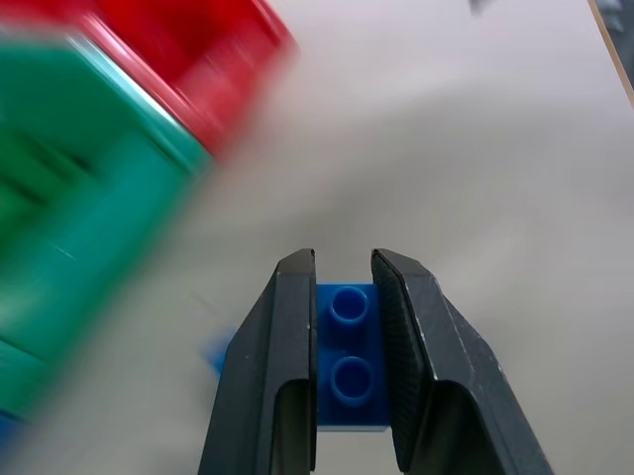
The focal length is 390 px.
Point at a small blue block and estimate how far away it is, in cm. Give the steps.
Location: (350, 347)
Opposite edges: (352, 284), (353, 430)
Apparent span = √((353 − 352)² + (430 − 284)²) = 146 px
Physical span ≈ 2.9 cm
Distance = focal length × physical span / apparent span = 390 × 2.9 / 146 = 7.7 cm
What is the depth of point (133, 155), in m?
0.181
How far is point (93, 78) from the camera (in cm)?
18.0
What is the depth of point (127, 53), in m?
0.183
